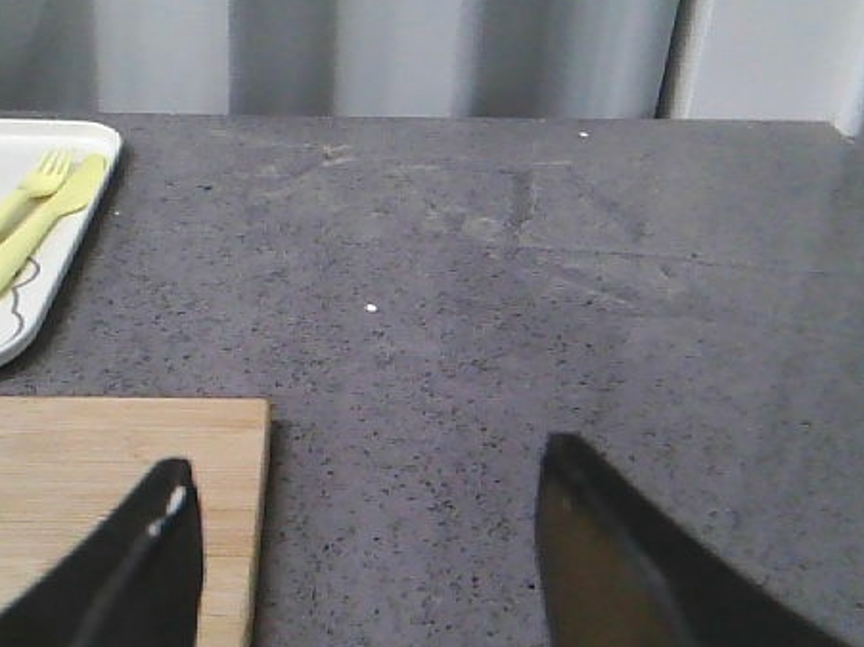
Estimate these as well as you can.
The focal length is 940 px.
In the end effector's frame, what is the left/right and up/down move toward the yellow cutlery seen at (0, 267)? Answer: Move the gripper 19.3 cm to the left and 10.7 cm down.
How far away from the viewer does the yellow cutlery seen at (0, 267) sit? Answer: Its depth is about 49.7 cm.
